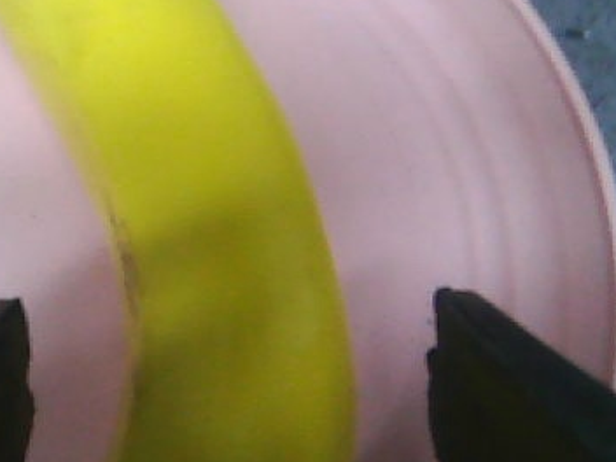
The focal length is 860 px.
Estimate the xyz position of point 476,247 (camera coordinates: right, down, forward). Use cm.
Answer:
(3.3, 0.3, 17.3)

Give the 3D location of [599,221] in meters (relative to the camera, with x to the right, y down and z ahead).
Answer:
(0.053, -0.002, 0.164)

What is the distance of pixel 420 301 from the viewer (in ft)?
0.563

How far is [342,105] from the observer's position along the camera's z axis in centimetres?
18.2

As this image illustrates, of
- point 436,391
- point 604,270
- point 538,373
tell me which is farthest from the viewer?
point 604,270

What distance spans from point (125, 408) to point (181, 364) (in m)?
0.021

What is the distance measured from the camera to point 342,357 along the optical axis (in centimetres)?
15.1

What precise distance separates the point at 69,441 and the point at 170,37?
0.074m

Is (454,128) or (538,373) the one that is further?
(454,128)

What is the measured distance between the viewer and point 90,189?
0.166 m

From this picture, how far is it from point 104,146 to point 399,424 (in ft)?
0.243

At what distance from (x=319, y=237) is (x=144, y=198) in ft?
0.106

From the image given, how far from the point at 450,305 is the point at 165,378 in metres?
0.051

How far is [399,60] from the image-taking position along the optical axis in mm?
183

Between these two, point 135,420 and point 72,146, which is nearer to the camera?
point 135,420

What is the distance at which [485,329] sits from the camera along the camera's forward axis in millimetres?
104

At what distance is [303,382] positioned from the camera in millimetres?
142

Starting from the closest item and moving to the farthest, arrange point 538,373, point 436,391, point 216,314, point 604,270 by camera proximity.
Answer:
point 538,373
point 436,391
point 216,314
point 604,270

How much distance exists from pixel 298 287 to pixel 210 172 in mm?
24

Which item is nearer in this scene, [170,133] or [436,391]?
[436,391]

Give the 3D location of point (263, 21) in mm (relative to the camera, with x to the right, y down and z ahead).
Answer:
(-10, -45, 184)

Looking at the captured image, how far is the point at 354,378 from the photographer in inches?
6.52

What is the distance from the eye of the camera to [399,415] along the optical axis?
6.49 inches
